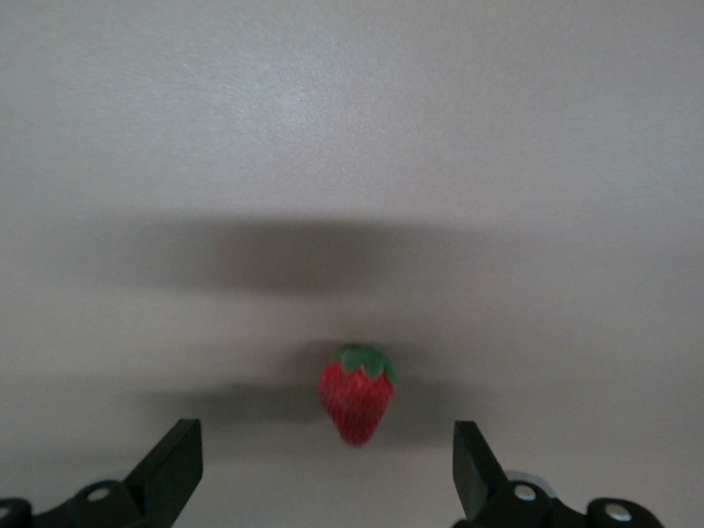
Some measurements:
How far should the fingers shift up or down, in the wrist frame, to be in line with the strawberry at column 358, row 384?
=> up: 14 millimeters
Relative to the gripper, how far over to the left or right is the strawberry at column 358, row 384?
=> right: 11 millimeters
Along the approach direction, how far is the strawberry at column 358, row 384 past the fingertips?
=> 10 millimeters
